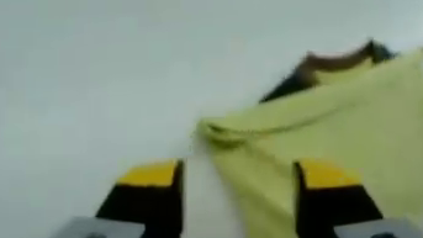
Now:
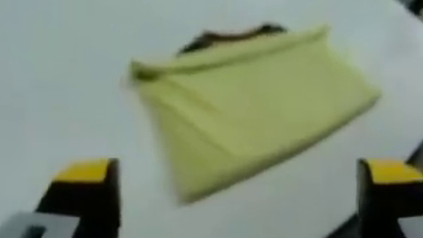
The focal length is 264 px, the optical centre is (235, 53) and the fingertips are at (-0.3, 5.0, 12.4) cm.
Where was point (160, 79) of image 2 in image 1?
[243, 147]
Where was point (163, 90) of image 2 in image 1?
[246, 163]
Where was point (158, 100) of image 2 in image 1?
[240, 180]
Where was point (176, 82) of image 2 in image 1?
[264, 149]
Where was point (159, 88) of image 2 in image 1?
[241, 160]
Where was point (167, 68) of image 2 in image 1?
[251, 131]
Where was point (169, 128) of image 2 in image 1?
[252, 217]
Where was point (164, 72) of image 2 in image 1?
[248, 138]
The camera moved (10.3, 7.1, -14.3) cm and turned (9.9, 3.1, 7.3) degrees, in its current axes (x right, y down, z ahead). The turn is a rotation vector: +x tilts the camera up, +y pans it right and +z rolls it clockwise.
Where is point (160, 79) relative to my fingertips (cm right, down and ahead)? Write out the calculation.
Match in image 1: (243, 147)
Lens distortion: small
Without the rotation = (243, 147) rotated by (-9.9, -3.1, -7.3) degrees = (245, 201)
Disparity in y = 201 - 79 = 122 px
Pixels from centre = 201 - 53 = 148 px
Depth = (focal length * move down - pixels from centre * move ahead) / disparity = (264 * 7.1 - 148 * (-14.3)) / 122 = (1874.4 - (-2116.4)) / 122 = 3990.8 / 122 = 32.7 cm
Right of the camera: about -9.6 cm
Down from the camera: about 3.4 cm
From the fingertips = (right, down, depth) - fingertips = (-9.6, 3.4, 32.7) - (-0.3, 5.0, 12.4) = (-9.3, -1.6, 20.3) cm
Between the fingers? no
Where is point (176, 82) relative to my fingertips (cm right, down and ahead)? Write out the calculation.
Match in image 1: (264, 149)
Lens distortion: small
Without the rotation = (264, 149) rotated by (-9.9, -3.1, -7.3) degrees = (267, 200)
Disparity in y = 200 - 82 = 118 px
Pixels from centre = 200 - 53 = 147 px
Depth = (focal length * move down - pixels from centre * move ahead) / disparity = (264 * 7.1 - 147 * (-14.3)) / 118 = (1874.4 - (-2102.1)) / 118 = 3976.5 / 118 = 33.7 cm
Right of the camera: about -7.7 cm
Down from the camera: about 3.7 cm
From the fingertips = (right, down, depth) - fingertips = (-7.7, 3.7, 33.7) - (-0.3, 5.0, 12.4) = (-7.4, -1.3, 21.3) cm
Between the fingers? no
